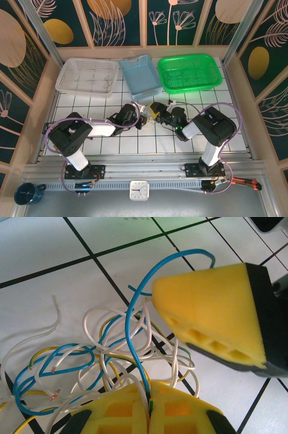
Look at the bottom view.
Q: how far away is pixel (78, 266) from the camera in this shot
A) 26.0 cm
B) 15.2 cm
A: B) 15.2 cm
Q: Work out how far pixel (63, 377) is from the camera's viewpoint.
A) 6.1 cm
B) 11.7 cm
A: B) 11.7 cm
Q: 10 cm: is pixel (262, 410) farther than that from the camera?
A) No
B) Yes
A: B) Yes
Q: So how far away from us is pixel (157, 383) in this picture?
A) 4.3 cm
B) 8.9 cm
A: B) 8.9 cm
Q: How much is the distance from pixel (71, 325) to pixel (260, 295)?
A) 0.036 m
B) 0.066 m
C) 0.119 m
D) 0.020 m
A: C) 0.119 m
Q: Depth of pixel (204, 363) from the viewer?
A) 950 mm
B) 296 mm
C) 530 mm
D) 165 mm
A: D) 165 mm
